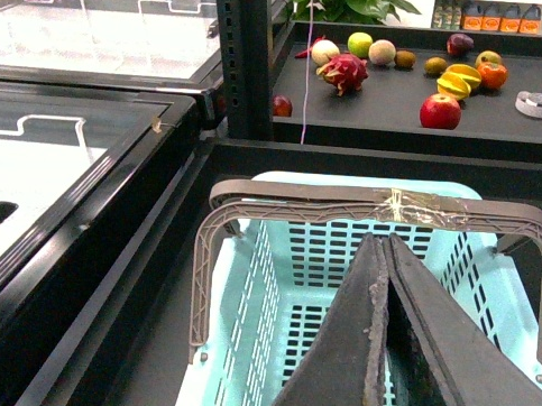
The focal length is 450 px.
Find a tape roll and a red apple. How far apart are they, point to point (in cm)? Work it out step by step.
Tape roll: pixel (534, 104), depth ≈ 121.7 cm
Red apple: pixel (439, 113), depth ≈ 107.3 cm
Gap in the image plane ≈ 29.9 cm
Depth gap = 121.7 − 107.3 = 14.4 cm
Total distance = √(gap in the image plane² + depth gap²) = √(29.9² + 14.4²) = 33.2 cm
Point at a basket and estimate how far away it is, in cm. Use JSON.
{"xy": [277, 278], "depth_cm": 65.0}
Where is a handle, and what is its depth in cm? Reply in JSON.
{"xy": [235, 200], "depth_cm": 37.2}
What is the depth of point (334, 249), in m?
0.65
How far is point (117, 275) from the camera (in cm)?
58.6
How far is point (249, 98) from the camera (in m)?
0.88
